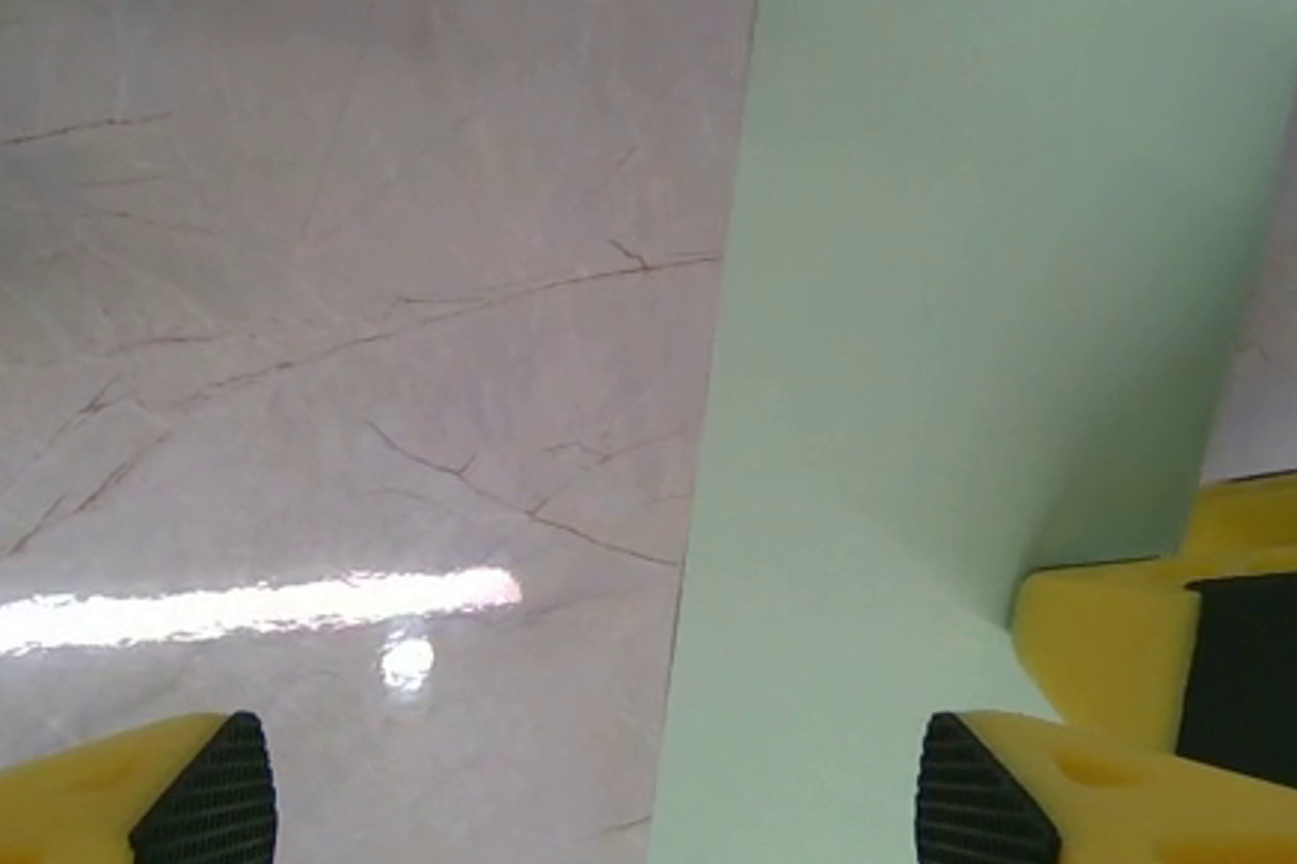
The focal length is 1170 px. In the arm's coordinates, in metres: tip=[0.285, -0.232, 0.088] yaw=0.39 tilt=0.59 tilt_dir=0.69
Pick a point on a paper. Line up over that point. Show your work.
Paper: pixel (1004, 170)
Where the gripper would land: (292, 473)
Error right in the picture ≈ 0.122 m
Error up in the picture ≈ 0.030 m
Picture right, in the arm's axes = (cos(yaw), sin(yaw)) = (cos(0.39), sin(0.39)) = (0.925, 0.380)
Picture up, in the arm's axes = (-sin(yaw), cos(yaw)) = (-0.380, 0.925)
Move = error right × picture right + error up × picture up = 0.122 × (0.925, 0.380) + 0.030 × (-0.380, 0.925) = (0.101, 0.074) m
New position = tip + move = (0.285, -0.232) + (0.101, 0.074) = (0.386, -0.158) m
Length of the move = √(0.101² + 0.074²) = 0.125 m
Lined up to begin with (within 0.02 m)? 0.125 ≥ 0.02, so no
